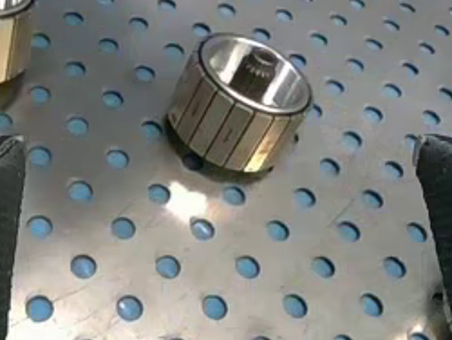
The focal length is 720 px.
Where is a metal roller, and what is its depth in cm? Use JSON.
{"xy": [241, 100], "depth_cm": 18.1}
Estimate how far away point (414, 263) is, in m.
0.194
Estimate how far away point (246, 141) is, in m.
0.186
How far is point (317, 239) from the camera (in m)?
0.192
